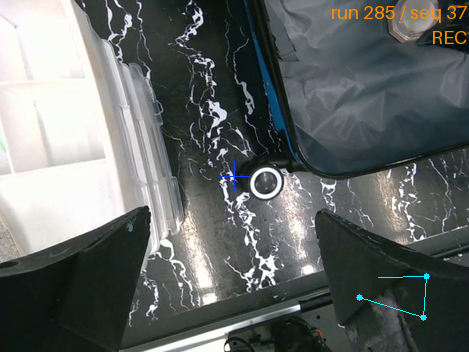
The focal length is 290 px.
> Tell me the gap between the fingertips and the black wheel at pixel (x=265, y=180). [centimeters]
About 25.9 centimetres
